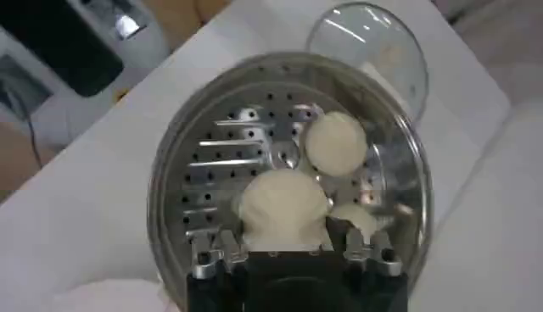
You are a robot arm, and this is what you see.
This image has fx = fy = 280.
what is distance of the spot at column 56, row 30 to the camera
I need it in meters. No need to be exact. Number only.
0.74
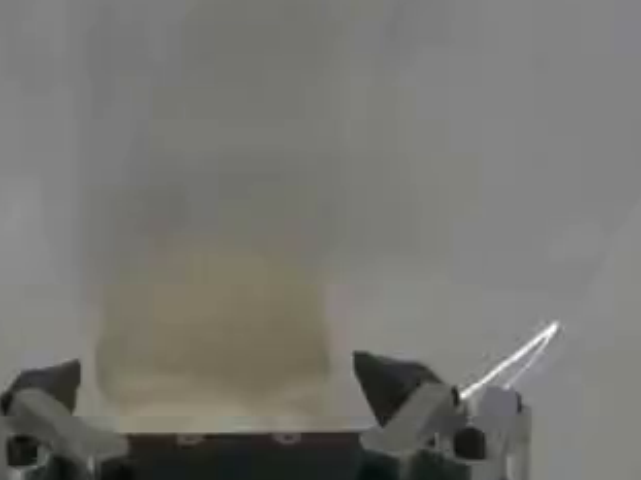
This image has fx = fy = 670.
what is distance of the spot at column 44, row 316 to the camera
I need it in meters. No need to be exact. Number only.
0.21
